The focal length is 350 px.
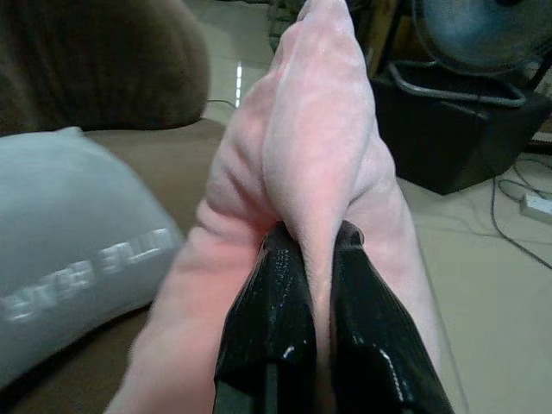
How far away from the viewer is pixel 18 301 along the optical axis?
250mm

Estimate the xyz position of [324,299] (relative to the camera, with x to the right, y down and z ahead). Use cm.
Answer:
(0.9, 1.8, 6.9)

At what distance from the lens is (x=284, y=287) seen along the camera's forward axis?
65mm

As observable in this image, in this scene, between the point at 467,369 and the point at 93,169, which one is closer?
the point at 93,169

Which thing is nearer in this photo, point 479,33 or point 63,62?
point 63,62

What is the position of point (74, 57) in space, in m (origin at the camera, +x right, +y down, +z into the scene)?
(-0.334, -0.245, 0.577)

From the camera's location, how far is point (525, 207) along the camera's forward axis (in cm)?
123.7

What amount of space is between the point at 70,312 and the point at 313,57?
11.03 inches

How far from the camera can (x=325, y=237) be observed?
0.248 feet

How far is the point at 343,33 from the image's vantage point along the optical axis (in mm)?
113

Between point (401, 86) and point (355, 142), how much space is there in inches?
43.86

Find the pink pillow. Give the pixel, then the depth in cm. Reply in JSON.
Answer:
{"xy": [318, 139], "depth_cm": 9.3}

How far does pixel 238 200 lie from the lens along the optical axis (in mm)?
118

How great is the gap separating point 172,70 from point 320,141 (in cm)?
61.8

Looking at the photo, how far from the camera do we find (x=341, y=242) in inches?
3.10

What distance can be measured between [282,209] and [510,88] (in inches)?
53.40

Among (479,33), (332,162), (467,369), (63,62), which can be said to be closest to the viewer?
(332,162)

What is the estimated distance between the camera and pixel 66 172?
31.4 cm
